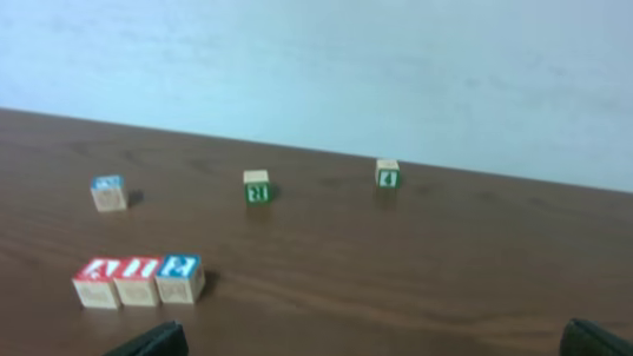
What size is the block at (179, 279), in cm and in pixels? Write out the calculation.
True span ≈ 3.9 cm
Endpoints: (156, 279), (204, 279)
Span in pixels = 204 - 156 = 48 px
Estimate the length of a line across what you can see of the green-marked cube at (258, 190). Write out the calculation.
True span ≈ 4.0 cm
Endpoints: (258, 171), (258, 203)
Span in pixels = 203 - 171 = 32 px
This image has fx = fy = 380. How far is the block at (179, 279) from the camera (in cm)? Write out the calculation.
Distance = focal length · true span / span in pixels = 380 · 3.9 / 48 = 30.9 cm
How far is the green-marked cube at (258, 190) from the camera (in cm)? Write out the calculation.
Distance = focal length · true span / span in pixels = 380 · 4.0 / 32 = 47.5 cm
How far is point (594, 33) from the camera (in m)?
0.513
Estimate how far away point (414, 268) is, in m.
0.402
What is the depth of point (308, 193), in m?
0.512
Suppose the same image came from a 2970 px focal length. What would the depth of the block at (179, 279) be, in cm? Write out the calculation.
Distance = focal length · true span / span in pixels = 2970 · 3.9 / 48 = 241.3 cm
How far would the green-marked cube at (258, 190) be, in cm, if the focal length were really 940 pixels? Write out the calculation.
Distance = focal length · true span / span in pixels = 940 · 4.0 / 32 = 117.5 cm
